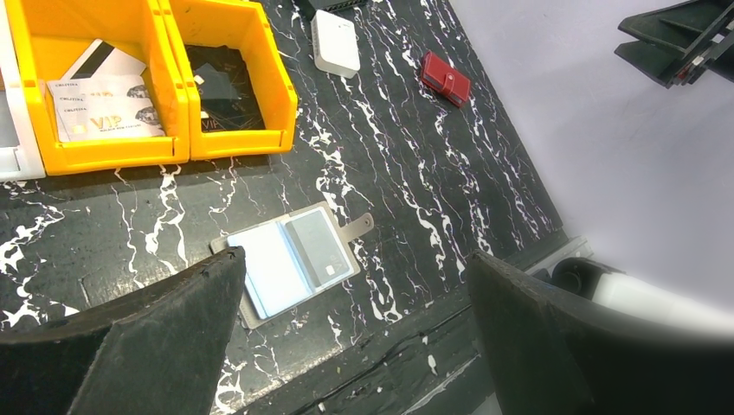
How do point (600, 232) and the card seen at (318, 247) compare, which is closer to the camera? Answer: card seen at (318, 247)
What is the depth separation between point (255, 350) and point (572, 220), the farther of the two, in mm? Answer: 422
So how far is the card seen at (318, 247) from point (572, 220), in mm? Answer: 625
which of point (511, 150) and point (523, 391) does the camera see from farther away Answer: point (511, 150)
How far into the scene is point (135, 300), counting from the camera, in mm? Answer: 90
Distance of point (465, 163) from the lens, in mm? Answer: 688
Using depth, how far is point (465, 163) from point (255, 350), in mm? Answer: 484
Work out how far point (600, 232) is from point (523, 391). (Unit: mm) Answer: 818
